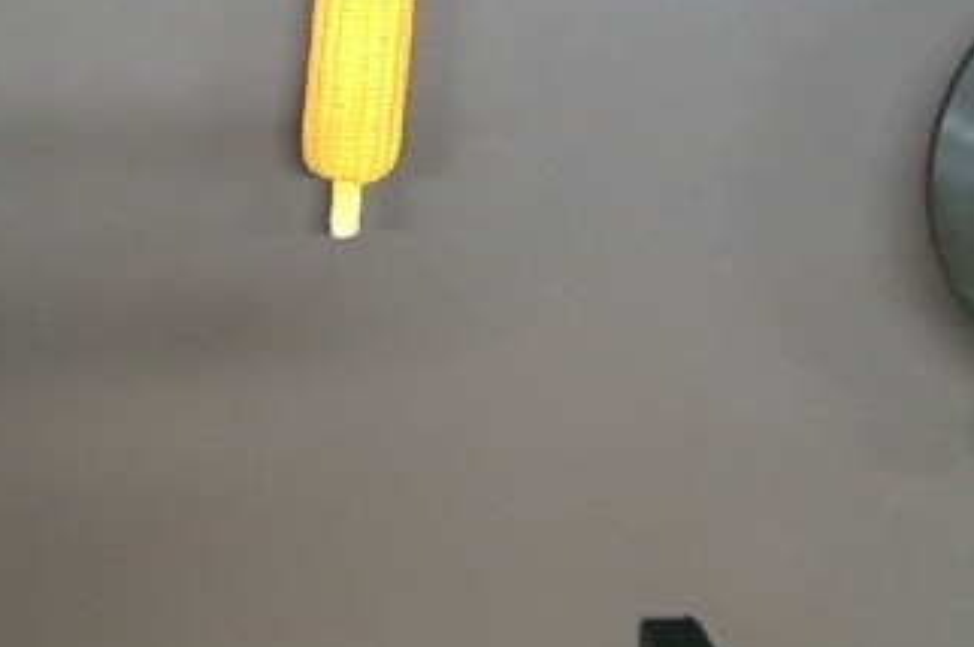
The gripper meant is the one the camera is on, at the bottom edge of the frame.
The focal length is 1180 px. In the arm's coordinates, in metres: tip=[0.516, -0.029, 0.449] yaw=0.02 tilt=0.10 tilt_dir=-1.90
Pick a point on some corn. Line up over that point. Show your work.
Corn: at (352, 101)
Spot straight below the gripper: (375, 153)
Error right in the picture ≈ -0.010 m
Error up in the picture ≈ 0.026 m
Picture right, in the arm's axes = (cos(yaw), sin(yaw)) = (cos(0.02), sin(0.02)) = (1.000, 0.020)
Picture up, in the arm's axes = (-sin(yaw), cos(yaw)) = (-0.020, 1.000)
Move = error right × picture right + error up × picture up = -0.010 × (1.000, 0.020) + 0.026 × (-0.020, 1.000) = (-0.011, 0.026) m
Goal = tip + move = (0.516, -0.029) + (-0.011, 0.026) = (0.505, -0.003) m
Length of the move = √((-0.011)² + 0.026²) = 0.028 m
Lined up already (within 0.02 m)? 0.028 ≥ 0.02, so no
